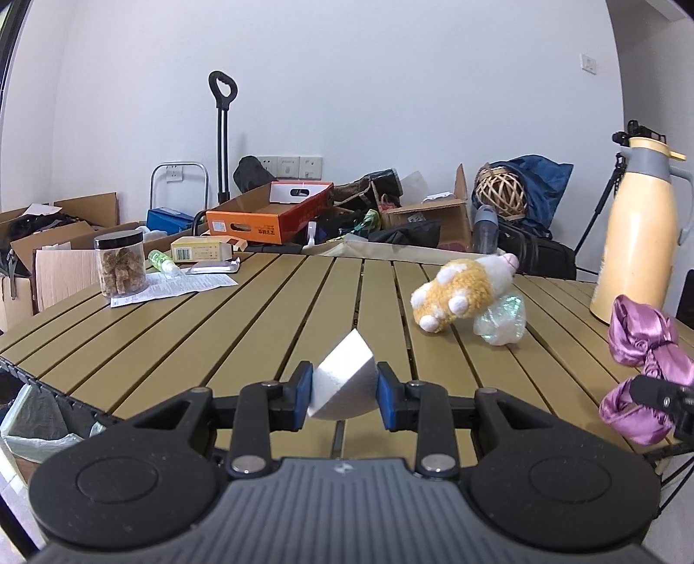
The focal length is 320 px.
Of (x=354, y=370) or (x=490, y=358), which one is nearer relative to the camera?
(x=354, y=370)

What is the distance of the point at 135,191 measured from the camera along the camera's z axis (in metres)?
1.221

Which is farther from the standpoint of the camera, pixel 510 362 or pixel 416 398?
pixel 510 362

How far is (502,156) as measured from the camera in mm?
1096

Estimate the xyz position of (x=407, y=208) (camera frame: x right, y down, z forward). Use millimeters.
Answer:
(159, -211, 808)

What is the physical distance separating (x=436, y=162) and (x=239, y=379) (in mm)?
1121

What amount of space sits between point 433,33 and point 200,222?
3.723 feet

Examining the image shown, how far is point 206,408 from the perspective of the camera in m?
0.086

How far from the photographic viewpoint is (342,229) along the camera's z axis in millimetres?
809

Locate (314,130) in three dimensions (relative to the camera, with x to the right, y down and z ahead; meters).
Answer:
(-0.117, -0.606, 1.128)

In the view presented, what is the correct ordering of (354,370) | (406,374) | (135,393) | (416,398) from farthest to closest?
(406,374), (135,393), (354,370), (416,398)

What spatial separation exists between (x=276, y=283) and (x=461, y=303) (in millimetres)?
311

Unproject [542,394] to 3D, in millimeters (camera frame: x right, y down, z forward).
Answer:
(183, 97, 251)

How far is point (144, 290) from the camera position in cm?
44.8

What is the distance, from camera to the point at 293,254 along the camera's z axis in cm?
69.6

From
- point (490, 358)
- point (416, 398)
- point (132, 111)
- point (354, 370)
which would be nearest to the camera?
point (416, 398)

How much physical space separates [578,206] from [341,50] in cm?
118.3

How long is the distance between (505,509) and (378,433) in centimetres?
18.0

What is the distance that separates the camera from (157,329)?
1.103 feet

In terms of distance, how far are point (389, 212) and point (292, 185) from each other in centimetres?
37.0

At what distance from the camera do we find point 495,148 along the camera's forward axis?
1088 millimetres

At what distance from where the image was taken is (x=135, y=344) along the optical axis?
0.299 m

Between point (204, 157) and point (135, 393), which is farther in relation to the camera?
point (204, 157)
